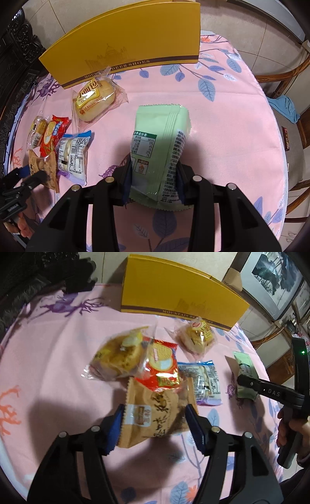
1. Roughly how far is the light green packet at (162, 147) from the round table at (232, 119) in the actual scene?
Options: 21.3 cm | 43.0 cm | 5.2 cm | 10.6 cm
10.6 cm
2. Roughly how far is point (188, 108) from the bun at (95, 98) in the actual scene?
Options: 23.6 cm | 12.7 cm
12.7 cm
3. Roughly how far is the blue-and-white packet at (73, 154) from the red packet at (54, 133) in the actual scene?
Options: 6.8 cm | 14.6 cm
6.8 cm
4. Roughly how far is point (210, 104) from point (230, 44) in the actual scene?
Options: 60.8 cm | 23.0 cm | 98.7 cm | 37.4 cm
23.0 cm
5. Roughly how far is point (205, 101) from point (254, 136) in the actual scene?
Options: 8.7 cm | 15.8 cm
8.7 cm
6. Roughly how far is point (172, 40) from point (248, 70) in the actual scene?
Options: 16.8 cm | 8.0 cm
16.8 cm
